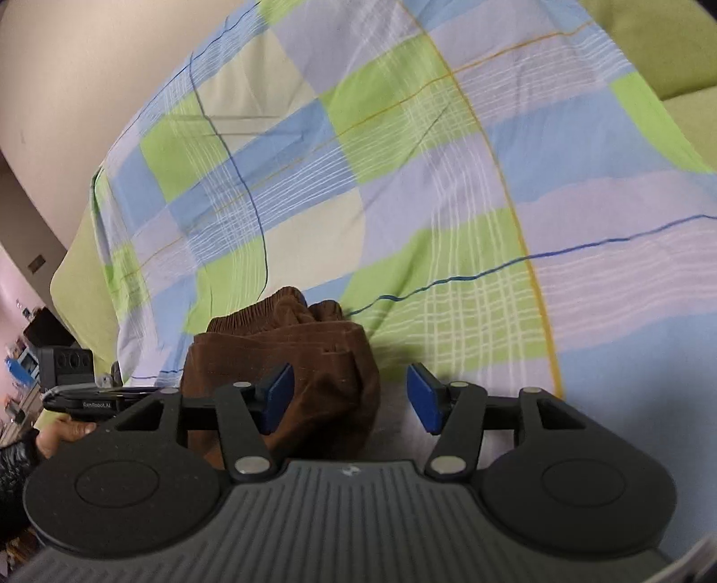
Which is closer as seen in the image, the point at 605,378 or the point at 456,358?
the point at 605,378

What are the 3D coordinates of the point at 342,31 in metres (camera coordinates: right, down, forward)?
(-0.008, -0.327, 0.326)

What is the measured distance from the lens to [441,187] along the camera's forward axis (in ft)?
1.02

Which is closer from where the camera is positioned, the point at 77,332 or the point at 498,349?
the point at 498,349

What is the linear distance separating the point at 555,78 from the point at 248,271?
1.524ft

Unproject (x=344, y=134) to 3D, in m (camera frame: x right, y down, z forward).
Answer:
(-0.005, -0.193, 0.381)

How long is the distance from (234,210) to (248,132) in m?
0.12

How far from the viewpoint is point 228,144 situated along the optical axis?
17.88 inches

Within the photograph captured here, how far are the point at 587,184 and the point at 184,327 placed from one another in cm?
55.9

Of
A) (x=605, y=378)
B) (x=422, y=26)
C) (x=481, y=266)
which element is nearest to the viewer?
(x=605, y=378)

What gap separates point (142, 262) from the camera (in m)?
0.60

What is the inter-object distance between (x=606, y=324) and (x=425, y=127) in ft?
0.94

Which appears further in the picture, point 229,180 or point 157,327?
point 157,327

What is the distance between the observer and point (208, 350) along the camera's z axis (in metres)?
0.18

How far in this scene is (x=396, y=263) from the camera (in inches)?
10.19

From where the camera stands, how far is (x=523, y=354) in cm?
13.1

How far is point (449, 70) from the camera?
292mm

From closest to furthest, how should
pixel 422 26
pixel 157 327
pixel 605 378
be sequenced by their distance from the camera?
pixel 605 378
pixel 422 26
pixel 157 327

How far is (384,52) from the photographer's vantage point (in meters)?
0.32

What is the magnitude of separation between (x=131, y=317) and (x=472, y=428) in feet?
2.46

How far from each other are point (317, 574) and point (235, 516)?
0.02m

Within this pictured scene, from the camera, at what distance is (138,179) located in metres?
0.54

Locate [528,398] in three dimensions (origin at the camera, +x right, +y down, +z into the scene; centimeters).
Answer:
(5.1, 3.0, 8.0)
